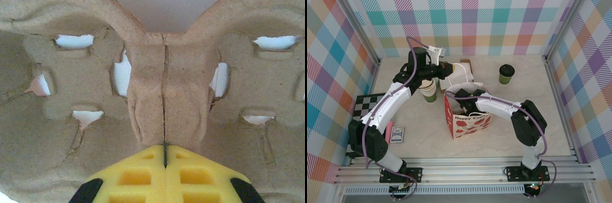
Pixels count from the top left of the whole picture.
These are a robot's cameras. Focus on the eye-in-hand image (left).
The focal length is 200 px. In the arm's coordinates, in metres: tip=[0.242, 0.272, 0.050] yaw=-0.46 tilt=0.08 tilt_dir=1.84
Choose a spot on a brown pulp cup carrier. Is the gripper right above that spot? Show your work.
Brown pulp cup carrier: pixel (66, 84)
Going straight down, the gripper lands at: (168, 110)
Offset right in the picture ≈ -0.063 m
Offset up in the picture ≈ 0.018 m
Picture right, in the arm's axes = (cos(yaw), sin(yaw)) = (cos(-0.46), sin(-0.46)) = (0.896, -0.444)
Picture up, in the arm's axes = (-sin(yaw), cos(yaw)) = (0.444, 0.896)
Move = offset right × picture right + offset up × picture up = -0.063 × (0.896, -0.444) + 0.018 × (0.444, 0.896) = (-0.048, 0.044) m
Goal = tip + move = (0.242, 0.272) + (-0.048, 0.044) = (0.194, 0.316) m
Length of the move = √((-0.048)² + 0.044²) = 0.065 m
Lined up (within 0.02 m)? 0.065 ≥ 0.02, so no
